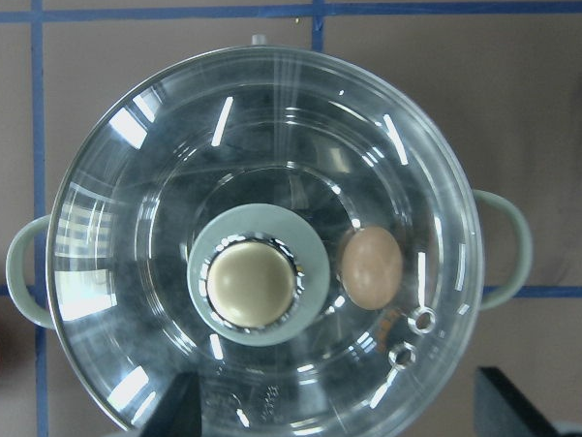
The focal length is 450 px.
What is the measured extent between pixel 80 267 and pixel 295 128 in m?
0.163

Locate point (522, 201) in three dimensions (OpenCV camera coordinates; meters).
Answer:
(0.195, -0.015, 0.371)

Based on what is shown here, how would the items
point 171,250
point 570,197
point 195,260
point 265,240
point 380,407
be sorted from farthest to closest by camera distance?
point 570,197
point 171,250
point 380,407
point 195,260
point 265,240

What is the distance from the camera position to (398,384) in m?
0.263

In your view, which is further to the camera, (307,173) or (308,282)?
(307,173)

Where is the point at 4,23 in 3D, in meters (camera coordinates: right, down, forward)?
(-0.250, -0.170, 0.391)

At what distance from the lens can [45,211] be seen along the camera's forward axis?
396 mm

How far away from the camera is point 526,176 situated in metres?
0.370

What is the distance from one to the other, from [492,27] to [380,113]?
0.187 meters

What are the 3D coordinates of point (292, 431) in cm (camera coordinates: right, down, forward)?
(0.1, 13.2, 27.9)

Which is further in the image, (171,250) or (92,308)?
(171,250)

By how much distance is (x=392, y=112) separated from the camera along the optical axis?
0.822 feet

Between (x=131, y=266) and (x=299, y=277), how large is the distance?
15.2cm

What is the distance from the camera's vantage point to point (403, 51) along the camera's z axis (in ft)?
1.219

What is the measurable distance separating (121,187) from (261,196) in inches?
4.04

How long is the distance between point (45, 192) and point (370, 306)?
0.295 meters

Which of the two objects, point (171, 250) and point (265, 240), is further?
point (171, 250)

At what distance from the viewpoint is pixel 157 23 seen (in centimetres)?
38.3

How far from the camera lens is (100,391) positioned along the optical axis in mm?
259

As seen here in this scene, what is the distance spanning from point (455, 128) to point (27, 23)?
380 millimetres

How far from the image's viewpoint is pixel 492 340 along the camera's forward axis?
0.377 metres

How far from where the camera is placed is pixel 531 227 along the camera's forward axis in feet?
1.220

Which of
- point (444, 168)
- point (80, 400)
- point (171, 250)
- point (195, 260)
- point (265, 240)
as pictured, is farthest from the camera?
point (80, 400)
